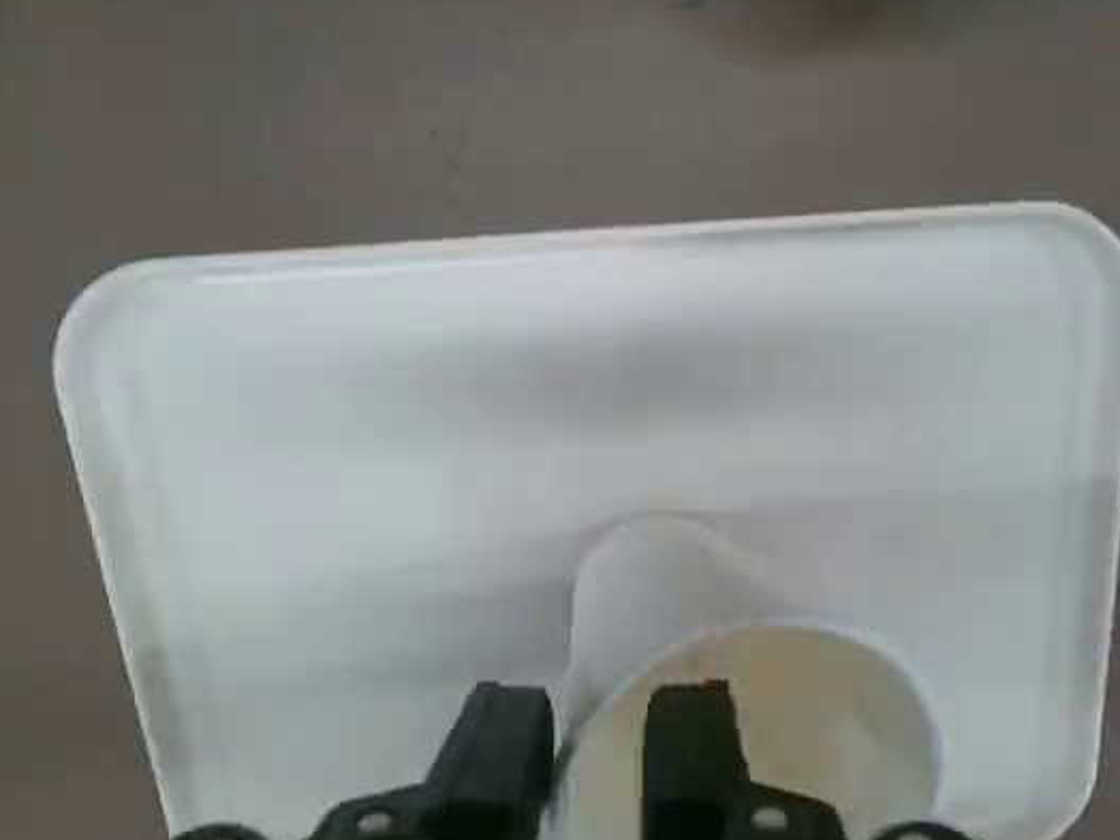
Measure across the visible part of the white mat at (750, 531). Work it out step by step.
Physical span ≈ 31.4 cm
Opposite edges: (92, 531), (1118, 531)
Span in pixels = 1118 - 92 = 1026 px
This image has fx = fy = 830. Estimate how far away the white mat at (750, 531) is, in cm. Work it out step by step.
Depth = focal length × physical span / span in pixels = 830 × 31.4 / 1026 = 25.4 cm
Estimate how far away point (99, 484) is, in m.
0.24
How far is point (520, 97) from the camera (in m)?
0.22
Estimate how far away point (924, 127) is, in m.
0.23
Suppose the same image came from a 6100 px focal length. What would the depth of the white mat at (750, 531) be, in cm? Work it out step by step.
Depth = focal length × physical span / span in pixels = 6100 × 31.4 / 1026 = 186.7 cm
